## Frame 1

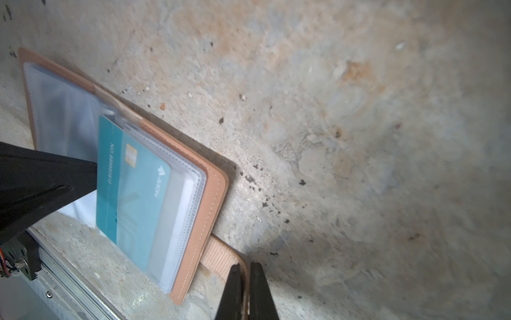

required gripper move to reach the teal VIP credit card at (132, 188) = 7.1 centimetres left, then 2.8 centimetres up, then 3.6 centimetres forward
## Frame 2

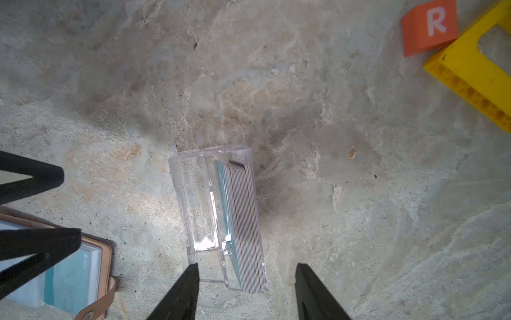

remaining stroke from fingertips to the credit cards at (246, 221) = 3.2 centimetres
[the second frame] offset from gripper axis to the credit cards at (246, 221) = 0.1 centimetres right, then 0.6 centimetres up
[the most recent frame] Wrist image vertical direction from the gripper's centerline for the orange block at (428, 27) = Up
